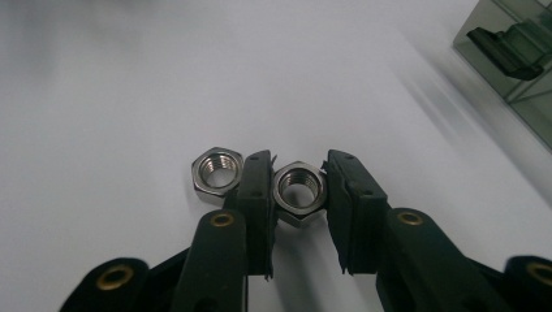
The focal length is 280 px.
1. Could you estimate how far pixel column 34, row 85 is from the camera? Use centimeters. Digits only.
14.4
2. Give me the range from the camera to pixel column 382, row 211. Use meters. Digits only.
0.070
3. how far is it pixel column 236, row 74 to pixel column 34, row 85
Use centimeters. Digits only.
10.3
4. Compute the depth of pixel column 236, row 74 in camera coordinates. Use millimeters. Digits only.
153
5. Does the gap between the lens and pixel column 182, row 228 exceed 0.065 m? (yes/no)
yes
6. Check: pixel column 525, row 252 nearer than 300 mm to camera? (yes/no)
yes
